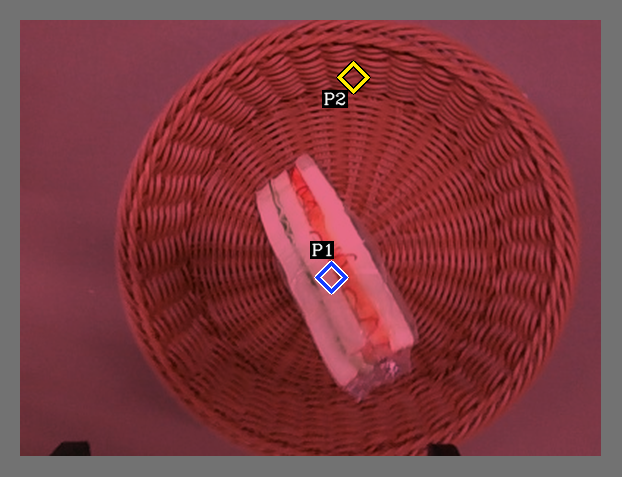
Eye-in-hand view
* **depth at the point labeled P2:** 37.5 cm
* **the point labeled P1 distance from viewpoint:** 31.4 cm
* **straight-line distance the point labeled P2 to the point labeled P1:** 14.1 cm
